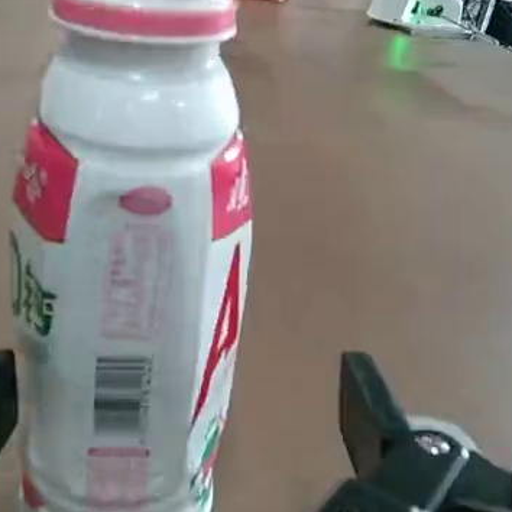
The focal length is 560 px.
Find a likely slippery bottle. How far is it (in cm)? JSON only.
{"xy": [130, 237], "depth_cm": 12.1}
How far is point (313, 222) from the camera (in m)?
0.42
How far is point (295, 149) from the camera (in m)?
0.54
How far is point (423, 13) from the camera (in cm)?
119.6
